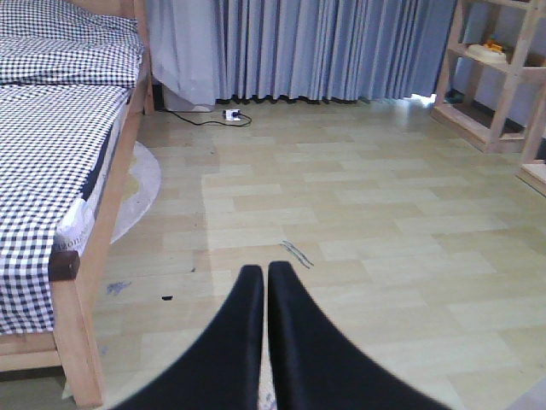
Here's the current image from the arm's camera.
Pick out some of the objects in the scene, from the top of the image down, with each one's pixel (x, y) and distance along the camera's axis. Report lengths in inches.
light blue curtain: [183, 33], 103.9 in
checkered bedding: [42, 42], 74.2 in
light blue curtain: [311, 49], 117.7 in
white power strip: [228, 114], 110.7 in
wooden shelf: [487, 135], 100.2 in
checkered bedding: [51, 137], 48.4 in
round light rug: [142, 185], 77.6 in
wooden bed: [72, 345], 36.6 in

